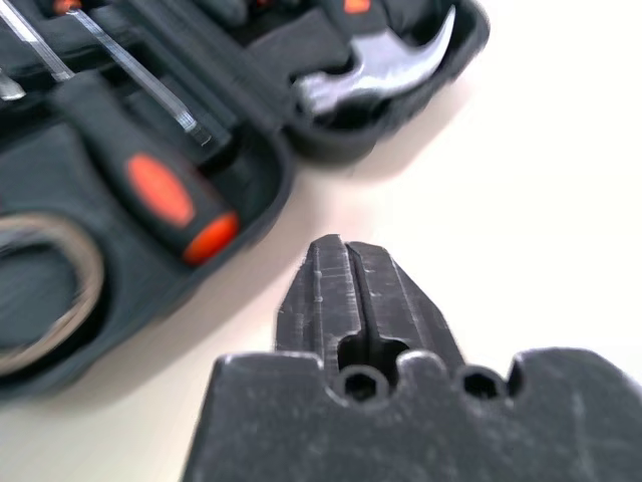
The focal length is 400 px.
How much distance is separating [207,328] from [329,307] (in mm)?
102

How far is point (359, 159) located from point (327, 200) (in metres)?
0.03

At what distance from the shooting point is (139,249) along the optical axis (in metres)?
0.14

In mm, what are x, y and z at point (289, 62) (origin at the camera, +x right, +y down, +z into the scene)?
(-13, -83, 187)

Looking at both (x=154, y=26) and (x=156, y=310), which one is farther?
(x=154, y=26)

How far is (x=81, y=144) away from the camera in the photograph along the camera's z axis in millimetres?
154

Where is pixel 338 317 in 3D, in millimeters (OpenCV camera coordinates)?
(4, 13, 66)

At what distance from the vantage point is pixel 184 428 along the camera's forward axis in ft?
0.46

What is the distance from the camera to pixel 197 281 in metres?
0.14

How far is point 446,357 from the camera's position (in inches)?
2.39

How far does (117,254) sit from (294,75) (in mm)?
113

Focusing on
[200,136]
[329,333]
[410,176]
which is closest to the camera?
[329,333]

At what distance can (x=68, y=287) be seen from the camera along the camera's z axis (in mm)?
138

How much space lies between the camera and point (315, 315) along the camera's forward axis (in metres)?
0.07

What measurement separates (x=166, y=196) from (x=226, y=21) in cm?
9.6

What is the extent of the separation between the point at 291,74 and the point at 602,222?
0.619 feet

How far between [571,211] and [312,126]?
0.15 meters

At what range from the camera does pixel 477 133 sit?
225 mm

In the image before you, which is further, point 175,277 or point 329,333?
point 175,277

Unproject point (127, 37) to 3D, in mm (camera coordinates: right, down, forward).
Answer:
(-85, -91, 177)

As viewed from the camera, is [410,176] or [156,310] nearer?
[156,310]

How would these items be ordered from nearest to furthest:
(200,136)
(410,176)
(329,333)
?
(329,333), (200,136), (410,176)

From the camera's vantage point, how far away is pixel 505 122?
233mm
